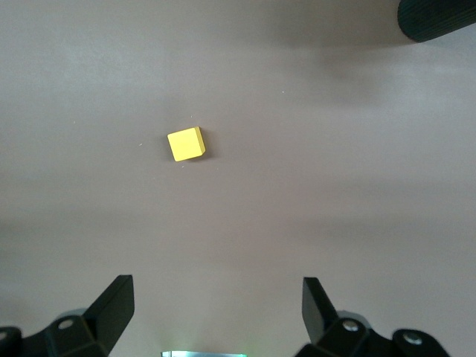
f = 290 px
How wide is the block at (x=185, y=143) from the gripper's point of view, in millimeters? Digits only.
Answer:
58
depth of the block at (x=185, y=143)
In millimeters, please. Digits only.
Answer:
495
